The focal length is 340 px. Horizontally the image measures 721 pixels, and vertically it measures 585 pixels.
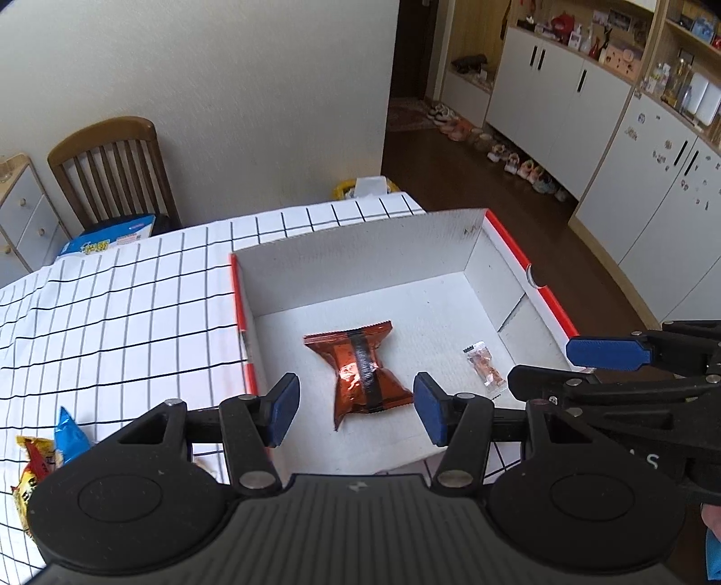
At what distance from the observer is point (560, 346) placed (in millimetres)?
272

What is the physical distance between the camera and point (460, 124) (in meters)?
2.25

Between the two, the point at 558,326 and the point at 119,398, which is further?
the point at 119,398

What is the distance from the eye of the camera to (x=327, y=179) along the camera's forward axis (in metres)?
1.26

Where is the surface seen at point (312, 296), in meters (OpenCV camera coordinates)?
(-0.049, -0.005, 0.376)

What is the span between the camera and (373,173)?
1.31 meters

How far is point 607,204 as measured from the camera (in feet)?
4.56

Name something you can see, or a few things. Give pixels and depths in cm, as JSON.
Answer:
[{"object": "orange bag", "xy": [358, 371], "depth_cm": 29.0}, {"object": "box", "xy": [352, 256], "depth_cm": 34.8}]

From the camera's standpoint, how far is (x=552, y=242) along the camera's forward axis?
1.62m

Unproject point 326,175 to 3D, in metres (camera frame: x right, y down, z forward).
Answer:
(-0.117, -0.484, 1.242)

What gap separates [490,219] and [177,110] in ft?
3.21

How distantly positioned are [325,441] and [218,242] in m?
0.31

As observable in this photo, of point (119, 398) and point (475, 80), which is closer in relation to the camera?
point (119, 398)

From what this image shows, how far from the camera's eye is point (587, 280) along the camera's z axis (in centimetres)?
147.3

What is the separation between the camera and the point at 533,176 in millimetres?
1875

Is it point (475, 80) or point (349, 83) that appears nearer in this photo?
point (349, 83)

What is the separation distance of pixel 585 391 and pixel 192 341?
37.1 centimetres

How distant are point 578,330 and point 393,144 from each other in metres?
1.64
